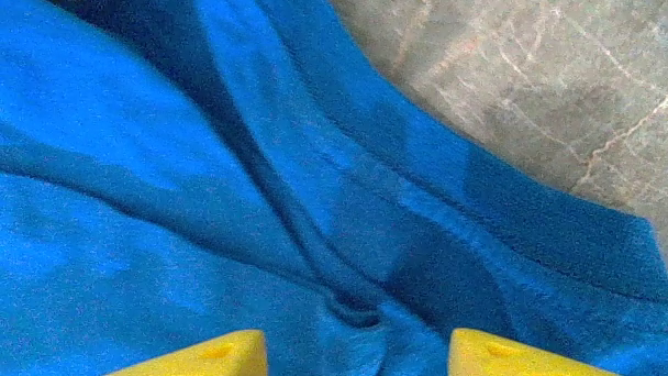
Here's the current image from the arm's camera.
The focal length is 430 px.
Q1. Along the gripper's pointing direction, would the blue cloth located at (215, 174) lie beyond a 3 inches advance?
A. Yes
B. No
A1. B

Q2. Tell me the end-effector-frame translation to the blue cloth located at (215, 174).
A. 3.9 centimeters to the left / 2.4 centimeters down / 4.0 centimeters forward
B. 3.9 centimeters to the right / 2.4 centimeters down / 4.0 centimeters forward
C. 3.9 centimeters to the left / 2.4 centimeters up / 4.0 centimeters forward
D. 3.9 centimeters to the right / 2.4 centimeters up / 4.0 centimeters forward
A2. C

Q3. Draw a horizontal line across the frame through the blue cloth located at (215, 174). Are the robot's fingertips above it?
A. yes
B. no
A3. B

